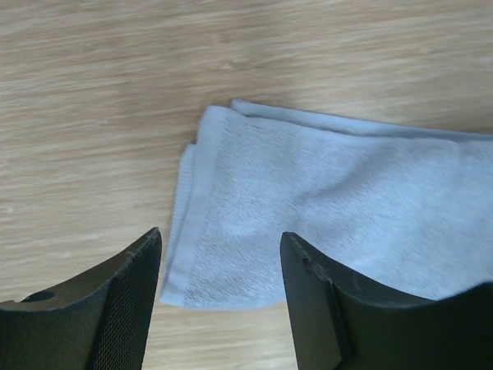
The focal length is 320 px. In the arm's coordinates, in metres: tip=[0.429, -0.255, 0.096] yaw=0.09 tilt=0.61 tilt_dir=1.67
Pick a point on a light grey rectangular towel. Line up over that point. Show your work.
Light grey rectangular towel: at (391, 199)
Going straight down, the gripper lands at: (225, 196)
Error right in the picture ≈ 0.116 m
Error up in the picture ≈ -0.002 m
Picture right, in the arm's axes = (cos(yaw), sin(yaw)) = (cos(0.09), sin(0.09)) = (0.996, 0.090)
Picture up, in the arm's axes = (-sin(yaw), cos(yaw)) = (-0.090, 0.996)
Move = error right · picture right + error up · picture up = 0.116 · (0.996, 0.090) + (-0.002) · (-0.090, 0.996) = (0.116, 0.008) m
Target = tip + move = (0.429, -0.255) + (0.116, 0.008) = (0.545, -0.247) m
Distance to move = √(0.116² + 0.008²) = 0.116 m
Lined up already (within 0.02 m)? 0.116 ≥ 0.02, so no
